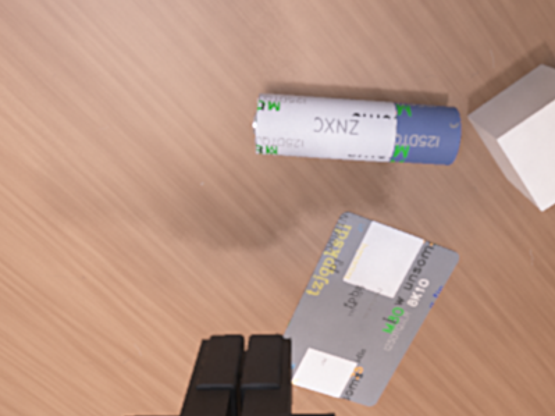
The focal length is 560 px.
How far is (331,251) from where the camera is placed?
9.00 inches

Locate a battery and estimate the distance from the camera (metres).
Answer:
(356, 130), 0.189 metres

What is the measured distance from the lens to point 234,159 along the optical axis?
0.215 meters

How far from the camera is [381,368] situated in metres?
0.251

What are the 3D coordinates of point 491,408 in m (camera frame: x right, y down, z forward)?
(0.101, 0.095, 0.262)

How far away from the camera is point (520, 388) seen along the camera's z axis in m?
0.257

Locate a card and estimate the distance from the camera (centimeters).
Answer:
[363, 308], 23.9 centimeters

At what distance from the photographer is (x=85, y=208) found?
0.223 m

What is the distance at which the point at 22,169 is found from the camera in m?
0.217

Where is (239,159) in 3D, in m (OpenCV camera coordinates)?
(-0.014, -0.018, 0.215)

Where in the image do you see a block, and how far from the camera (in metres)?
[547, 135], 0.177 metres

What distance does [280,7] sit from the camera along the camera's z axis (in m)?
0.193

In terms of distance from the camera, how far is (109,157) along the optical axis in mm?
215
